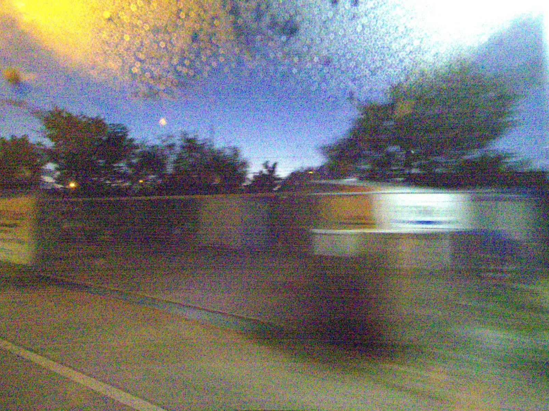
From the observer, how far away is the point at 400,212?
574 centimetres

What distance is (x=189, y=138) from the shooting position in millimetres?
22588

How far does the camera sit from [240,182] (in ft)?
70.6

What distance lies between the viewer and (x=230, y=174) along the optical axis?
20700 mm

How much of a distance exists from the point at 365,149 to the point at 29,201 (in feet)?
42.8

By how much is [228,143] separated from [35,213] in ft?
45.4

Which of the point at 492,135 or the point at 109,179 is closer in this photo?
the point at 492,135

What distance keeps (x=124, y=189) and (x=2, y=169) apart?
1647 centimetres

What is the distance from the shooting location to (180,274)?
8999 mm

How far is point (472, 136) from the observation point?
592 inches

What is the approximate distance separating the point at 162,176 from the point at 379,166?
16.7m

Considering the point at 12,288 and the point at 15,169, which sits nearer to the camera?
the point at 12,288

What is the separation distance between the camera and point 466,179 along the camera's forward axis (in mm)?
15036

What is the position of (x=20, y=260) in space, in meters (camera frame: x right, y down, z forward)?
(-6.38, 1.33, 8.32)

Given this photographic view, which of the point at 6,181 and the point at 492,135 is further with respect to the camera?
the point at 6,181

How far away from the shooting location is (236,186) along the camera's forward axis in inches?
846

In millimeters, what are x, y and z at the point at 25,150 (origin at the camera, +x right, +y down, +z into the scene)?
(-25829, -5495, 34601)

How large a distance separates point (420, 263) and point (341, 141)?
42.1 ft

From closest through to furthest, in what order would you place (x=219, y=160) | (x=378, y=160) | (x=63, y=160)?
(x=378, y=160) → (x=219, y=160) → (x=63, y=160)

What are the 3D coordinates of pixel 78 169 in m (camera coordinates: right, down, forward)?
(-15.16, -2.67, 25.84)

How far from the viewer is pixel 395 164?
16.8m

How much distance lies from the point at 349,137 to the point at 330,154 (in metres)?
2.10

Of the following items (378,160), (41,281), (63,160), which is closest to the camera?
(41,281)
